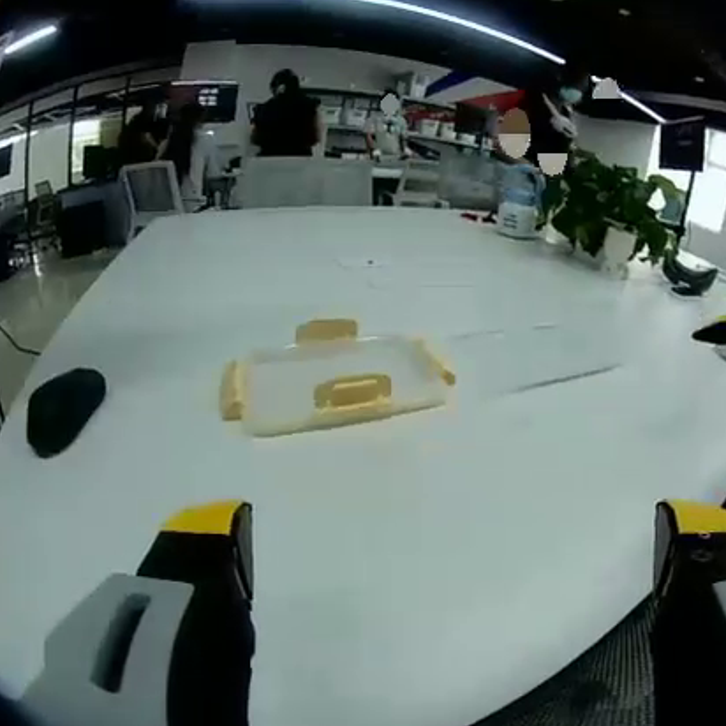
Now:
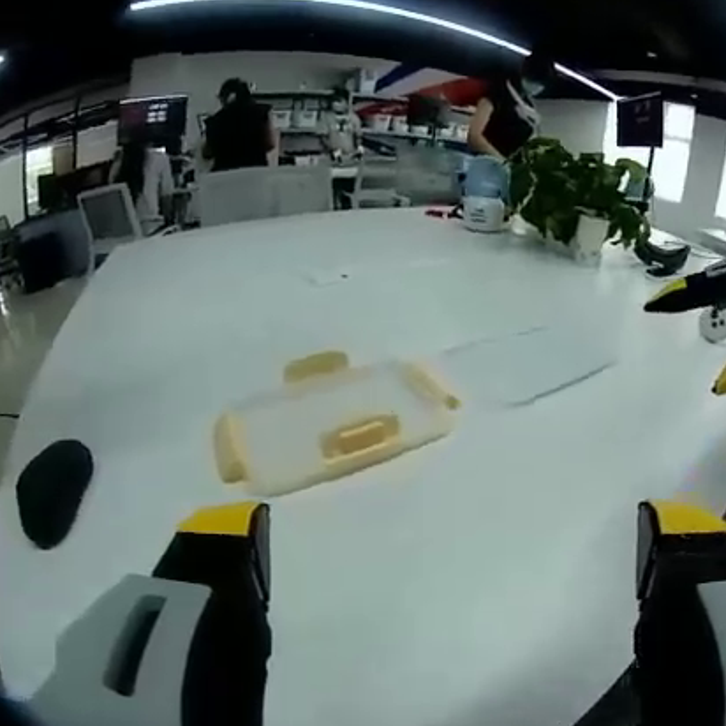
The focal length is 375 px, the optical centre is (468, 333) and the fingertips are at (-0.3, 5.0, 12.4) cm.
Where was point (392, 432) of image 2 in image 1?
[385, 392]
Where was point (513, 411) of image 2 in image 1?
[515, 395]
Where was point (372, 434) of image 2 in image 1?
[365, 391]
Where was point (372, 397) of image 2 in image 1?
[374, 364]
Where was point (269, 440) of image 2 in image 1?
[270, 388]
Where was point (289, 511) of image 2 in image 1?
[281, 453]
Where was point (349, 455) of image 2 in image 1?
[342, 408]
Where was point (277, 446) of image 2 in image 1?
[276, 393]
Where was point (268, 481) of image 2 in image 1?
[263, 423]
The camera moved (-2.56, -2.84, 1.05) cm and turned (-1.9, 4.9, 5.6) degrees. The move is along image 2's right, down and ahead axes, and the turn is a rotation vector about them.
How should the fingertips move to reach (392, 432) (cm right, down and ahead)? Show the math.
Same point in image 1: (385, 392)
Lens distortion: small
With the camera's turn undone = (385, 392) rotated by (1.9, -4.9, -5.6) degrees = (357, 390)
Disparity in y = 390 - 432 = -42 px
Pixels from centre = 390 - 333 = 57 px
Depth = (focal length * move down - pixels from centre * move ahead) / disparity = (375 * (-2.84) - 57 * 1.05) / (-42) = (-1065 - 59.85) / (-42) = -1124.85 / (-42) = 26.8 cm
Right of the camera ≈ -5.7 cm
Down from the camera ≈ 7.4 cm
Offset = (right, down, depth) - fingertips = (-5.7, 7.4, 26.8) - (-0.3, 5.0, 12.4) = (-5.4, 2.4, 14.4) cm
Between the fingers? no
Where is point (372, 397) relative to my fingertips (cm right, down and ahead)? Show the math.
Same point in image 1: (374, 364)
Lens distortion: small
With the camera's turn undone = (374, 364) rotated by (1.9, -4.9, -5.6) degrees = (342, 363)
Disparity in y = 363 - 397 = -34 px
Pixels from centre = 363 - 333 = 30 px
Depth = (focal length * move down - pixels from centre * move ahead) / disparity = (375 * (-2.84) - 30 * 1.05) / (-34) = (-1065 - 31.5) / (-34) = -1096.5 / (-34) = 32.2 cm
Right of the camera ≈ -8.5 cm
Down from the camera ≈ 5.7 cm
Offset = (right, down, depth) - fingertips = (-8.5, 5.7, 32.2) - (-0.3, 5.0, 12.4) = (-8.2, 0.7, 19.8) cm
Between the fingers? no
